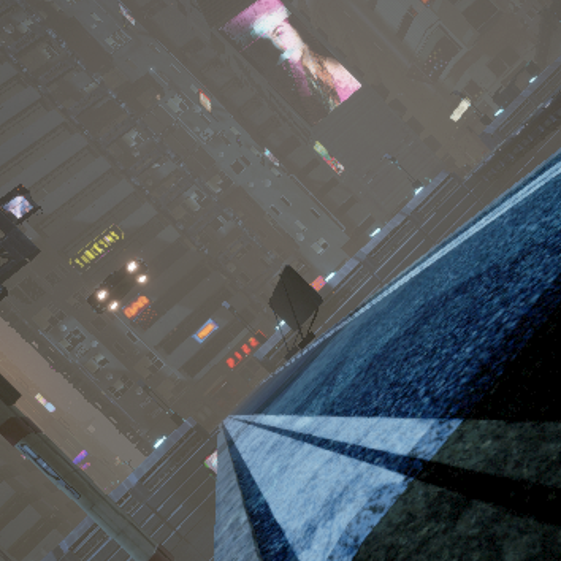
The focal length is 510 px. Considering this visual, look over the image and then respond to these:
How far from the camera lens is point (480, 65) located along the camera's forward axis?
235ft

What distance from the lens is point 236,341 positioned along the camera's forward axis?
158 ft

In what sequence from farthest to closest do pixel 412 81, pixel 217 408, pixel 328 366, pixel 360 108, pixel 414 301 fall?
pixel 412 81 > pixel 360 108 > pixel 217 408 > pixel 328 366 > pixel 414 301

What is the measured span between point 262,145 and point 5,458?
4190cm

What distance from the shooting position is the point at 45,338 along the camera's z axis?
49747 mm

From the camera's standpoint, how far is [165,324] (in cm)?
4782

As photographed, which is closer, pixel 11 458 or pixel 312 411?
pixel 312 411

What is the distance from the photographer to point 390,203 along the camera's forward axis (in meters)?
55.3

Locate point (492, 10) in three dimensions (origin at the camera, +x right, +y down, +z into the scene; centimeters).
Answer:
(2948, -3678, 7122)

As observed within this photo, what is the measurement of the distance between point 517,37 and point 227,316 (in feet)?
198

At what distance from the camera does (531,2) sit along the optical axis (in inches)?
3113

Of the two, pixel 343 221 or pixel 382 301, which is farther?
pixel 343 221

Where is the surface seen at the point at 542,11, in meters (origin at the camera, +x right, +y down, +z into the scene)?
(29.17, -29.32, 56.40)

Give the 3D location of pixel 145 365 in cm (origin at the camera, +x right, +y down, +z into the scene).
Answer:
(-1268, 838, 4964)

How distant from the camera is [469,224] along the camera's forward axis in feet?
22.5

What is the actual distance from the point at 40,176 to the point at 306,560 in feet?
177

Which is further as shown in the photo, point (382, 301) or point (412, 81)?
point (412, 81)

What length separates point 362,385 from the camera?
3508 mm

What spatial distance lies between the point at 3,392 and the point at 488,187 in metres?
39.6

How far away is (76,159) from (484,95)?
5354 centimetres

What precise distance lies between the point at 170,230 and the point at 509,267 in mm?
48899

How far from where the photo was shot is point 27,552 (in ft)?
147

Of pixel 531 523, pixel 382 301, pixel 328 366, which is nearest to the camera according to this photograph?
pixel 531 523
